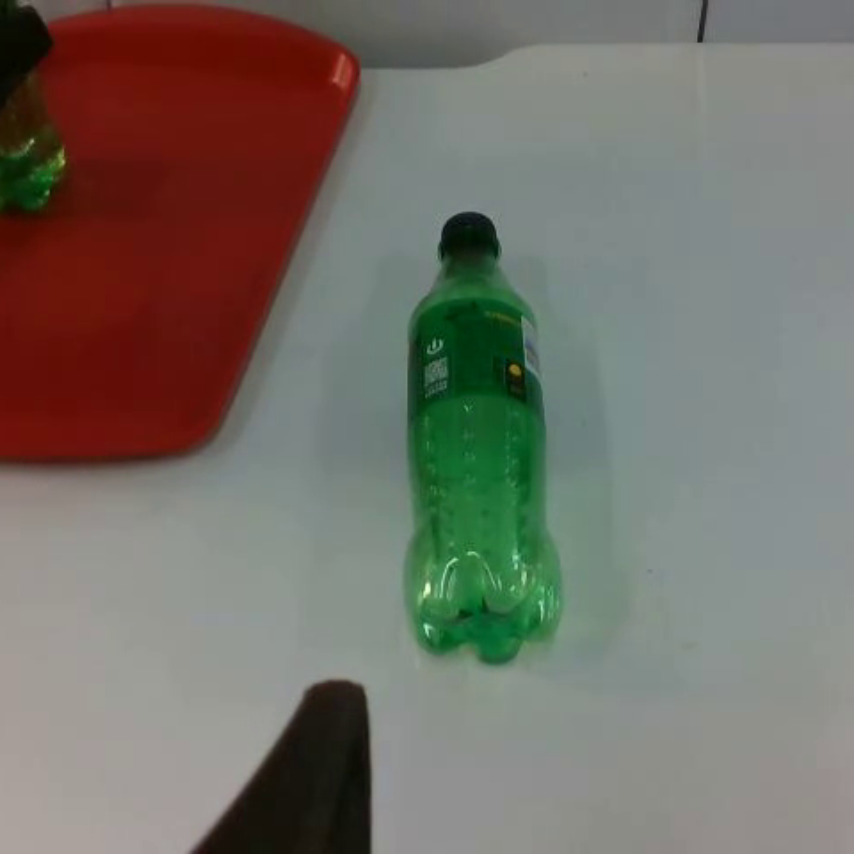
| the bottle near (483, 568) width (real) | 6 cm |
